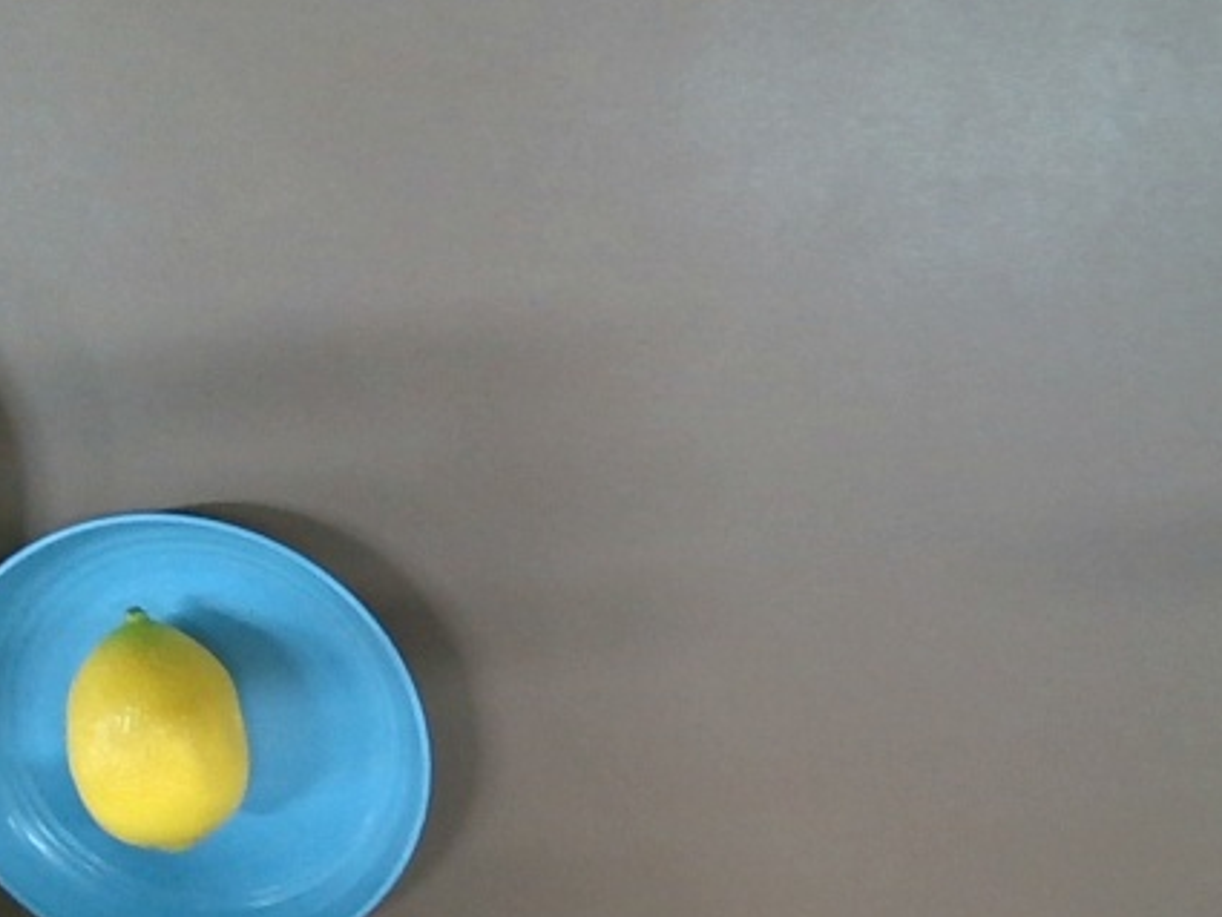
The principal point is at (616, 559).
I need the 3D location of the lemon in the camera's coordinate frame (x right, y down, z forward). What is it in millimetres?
[-163, 70, 395]
